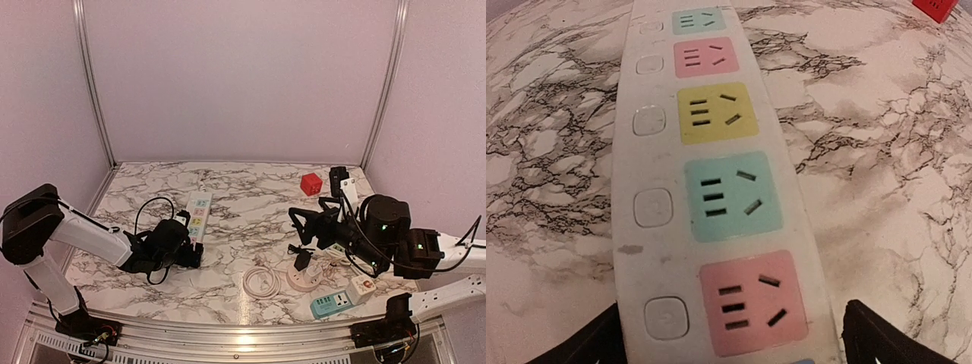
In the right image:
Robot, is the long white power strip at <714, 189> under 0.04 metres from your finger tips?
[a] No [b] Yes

[a]

